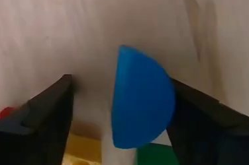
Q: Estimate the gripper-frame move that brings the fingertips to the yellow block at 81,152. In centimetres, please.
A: 1.6 centimetres left, 1.9 centimetres down, 2.2 centimetres back.
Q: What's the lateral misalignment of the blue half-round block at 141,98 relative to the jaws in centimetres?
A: 0.7 centimetres right.
